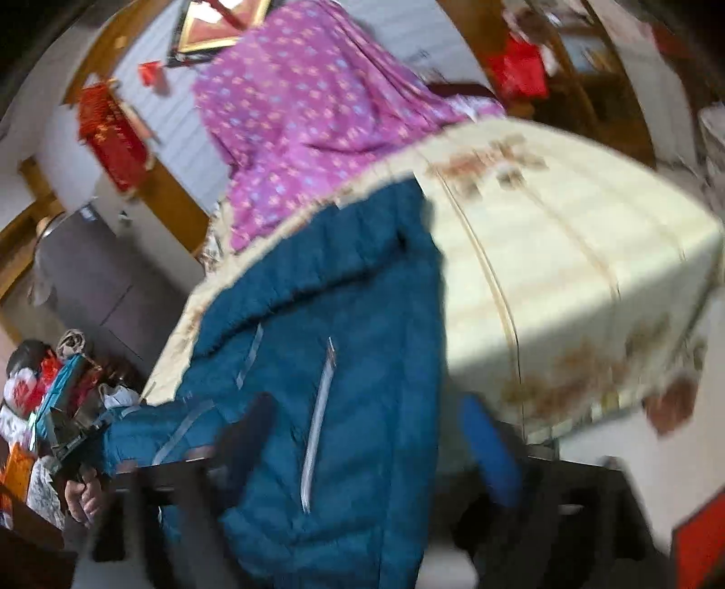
what is distance of the point at x=596, y=340 to the camera
Round it. Answer: 17 centimeters
what is distance of the point at x=457, y=243 to the camera
Round it. Answer: 31 centimeters
what is distance of the point at x=422, y=155 to the camera
Round it. Answer: 66 centimeters
what is distance of the point at x=507, y=316 to the camera
Round it. Answer: 21 centimeters
